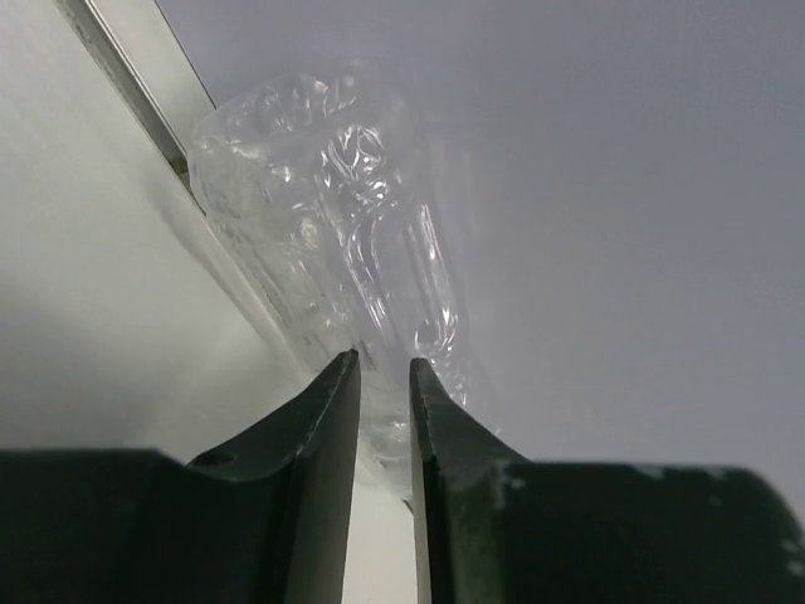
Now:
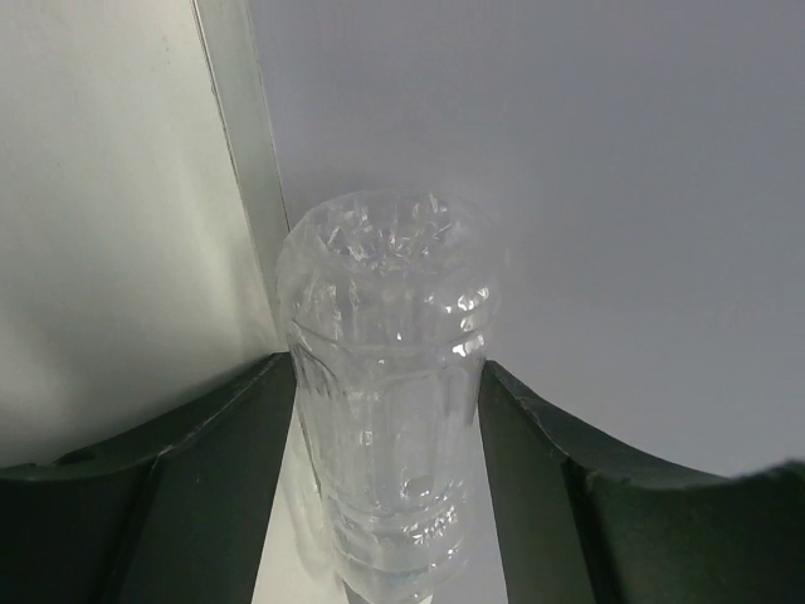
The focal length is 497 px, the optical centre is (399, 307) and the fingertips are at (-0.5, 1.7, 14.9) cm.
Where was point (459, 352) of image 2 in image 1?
[381, 188]
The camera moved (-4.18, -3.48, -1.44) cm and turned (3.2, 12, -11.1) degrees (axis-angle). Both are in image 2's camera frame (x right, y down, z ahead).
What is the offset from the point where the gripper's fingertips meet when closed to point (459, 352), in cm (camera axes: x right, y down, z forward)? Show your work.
In image 1: (381, 188)
Lens distortion: small
With the camera's turn undone = (381, 188) rotated by (-3.2, -12, 11.1) degrees = (297, 203)
Disparity in x = 297 - 459 = -162 px
Pixels from centre = 297 - 399 = -102 px
Depth = (focal length * move right - pixels from centre * move ahead) / disparity = (497 * (-4.18) - (-102) * (-1.44)) / (-162) = (-2077.46 - 146.88) / (-162) = -2224.34 / (-162) = 13.7 cm
Right of the camera = (x - centre x) * depth / focal length = (459 - 399) * 13.7 / 497 = 1.7 cm
Down from the camera = (y - centre y) * depth / focal length = (352 - 307) * 13.7 / 497 = 1.2 cm
From the fingertips = (right, down, depth) - fingertips = (1.7, 1.2, 13.7) - (-0.5, 1.7, 14.9) = (2.2, -0.5, -1.2) cm
Between the fingers? maybe
